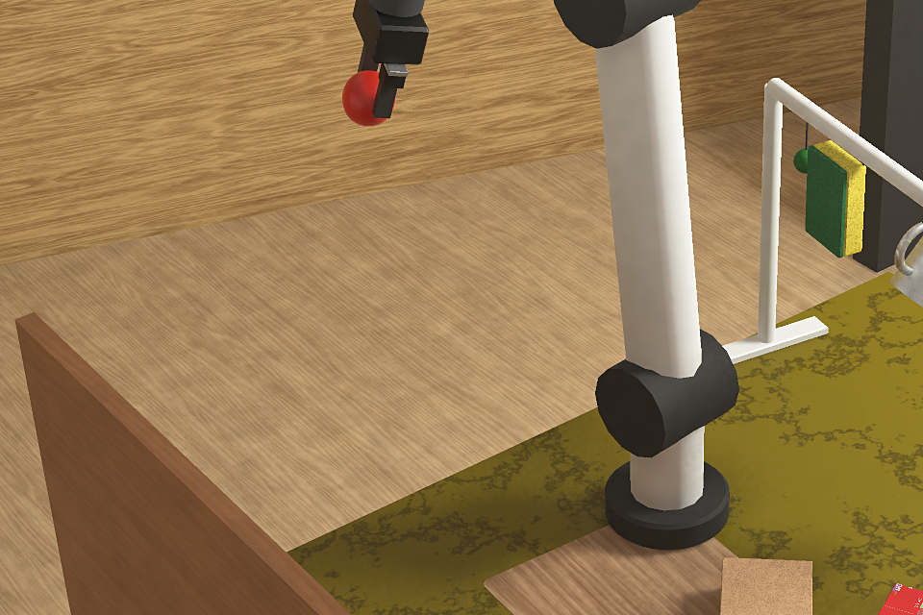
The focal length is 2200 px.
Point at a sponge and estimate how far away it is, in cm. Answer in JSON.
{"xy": [835, 198], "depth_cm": 239.2}
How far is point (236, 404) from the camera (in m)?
3.965
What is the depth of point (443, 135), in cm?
456.7
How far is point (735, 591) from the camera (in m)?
2.248
